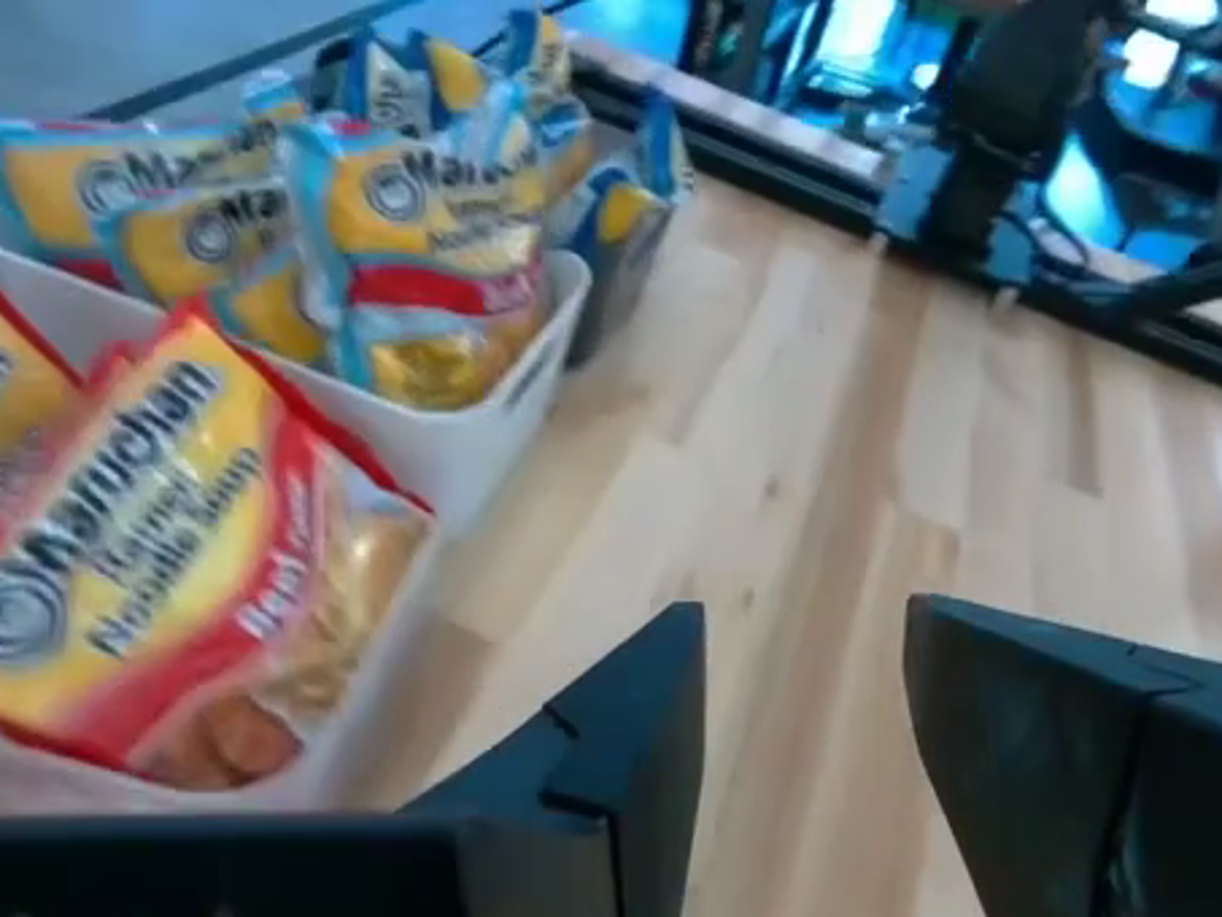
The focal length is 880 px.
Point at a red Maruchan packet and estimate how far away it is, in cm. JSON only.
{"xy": [141, 624], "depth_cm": 21.5}
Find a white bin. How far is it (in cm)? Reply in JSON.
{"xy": [449, 454], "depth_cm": 31.9}
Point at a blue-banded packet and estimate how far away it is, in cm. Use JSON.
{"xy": [184, 238], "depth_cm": 31.3}
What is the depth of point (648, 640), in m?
0.09
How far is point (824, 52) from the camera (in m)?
3.33
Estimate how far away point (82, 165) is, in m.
0.31
